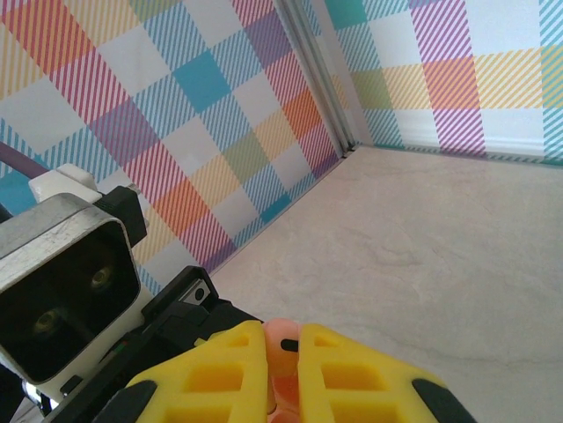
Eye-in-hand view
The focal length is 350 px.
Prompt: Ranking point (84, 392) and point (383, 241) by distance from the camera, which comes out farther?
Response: point (383, 241)

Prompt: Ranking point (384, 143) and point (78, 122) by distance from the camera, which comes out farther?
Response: point (384, 143)

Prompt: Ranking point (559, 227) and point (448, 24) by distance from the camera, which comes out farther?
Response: point (448, 24)

